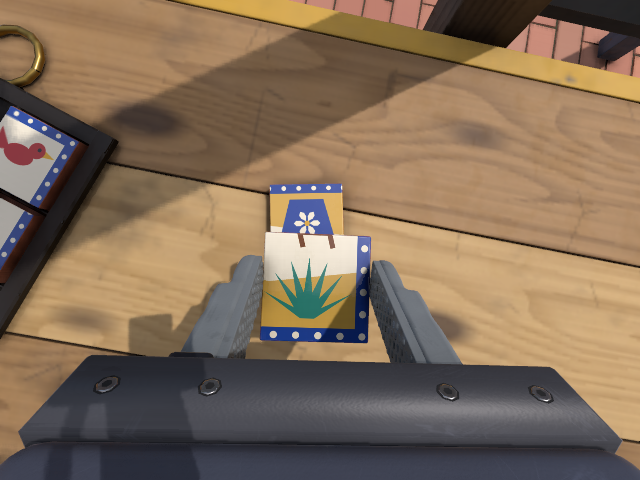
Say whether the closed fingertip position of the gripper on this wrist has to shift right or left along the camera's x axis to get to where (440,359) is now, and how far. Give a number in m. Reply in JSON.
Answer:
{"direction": "right", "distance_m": 0.038}

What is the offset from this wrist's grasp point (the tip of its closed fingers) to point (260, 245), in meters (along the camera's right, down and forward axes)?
(-0.045, -0.014, 0.082)

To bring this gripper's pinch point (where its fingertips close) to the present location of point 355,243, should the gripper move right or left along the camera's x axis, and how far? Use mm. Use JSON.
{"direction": "right", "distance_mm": 20}

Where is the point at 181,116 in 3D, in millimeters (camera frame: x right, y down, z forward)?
(-109, -97, 247)

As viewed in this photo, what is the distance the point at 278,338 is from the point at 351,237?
6.3 cm

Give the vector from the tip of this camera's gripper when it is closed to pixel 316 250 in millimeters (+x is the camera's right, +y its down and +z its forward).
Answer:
(0, -13, -1)

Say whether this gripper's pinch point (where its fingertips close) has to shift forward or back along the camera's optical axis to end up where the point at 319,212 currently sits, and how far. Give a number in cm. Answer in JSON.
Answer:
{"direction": "forward", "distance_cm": 7.4}

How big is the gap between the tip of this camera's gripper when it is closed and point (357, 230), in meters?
0.095

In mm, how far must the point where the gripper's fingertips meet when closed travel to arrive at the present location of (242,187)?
119

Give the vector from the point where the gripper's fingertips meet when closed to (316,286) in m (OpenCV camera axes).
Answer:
(0.000, 0.006, -0.002)

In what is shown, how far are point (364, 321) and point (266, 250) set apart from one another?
0.062m

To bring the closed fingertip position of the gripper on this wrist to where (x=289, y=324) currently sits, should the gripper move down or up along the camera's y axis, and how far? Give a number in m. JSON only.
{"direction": "down", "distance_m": 0.024}

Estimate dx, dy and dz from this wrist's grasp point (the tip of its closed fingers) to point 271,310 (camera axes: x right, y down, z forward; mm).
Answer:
(-23, 17, -4)

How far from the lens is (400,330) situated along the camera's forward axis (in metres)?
0.110

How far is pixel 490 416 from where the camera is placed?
0.063m

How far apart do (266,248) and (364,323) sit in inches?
2.47

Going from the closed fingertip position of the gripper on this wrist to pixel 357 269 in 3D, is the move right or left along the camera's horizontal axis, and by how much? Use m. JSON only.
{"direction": "right", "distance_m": 0.021}

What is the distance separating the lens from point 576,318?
25.4 cm

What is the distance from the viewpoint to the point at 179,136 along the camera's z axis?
247 millimetres

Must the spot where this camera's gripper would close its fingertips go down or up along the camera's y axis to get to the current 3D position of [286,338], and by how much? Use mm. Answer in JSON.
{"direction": "down", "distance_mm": 31}
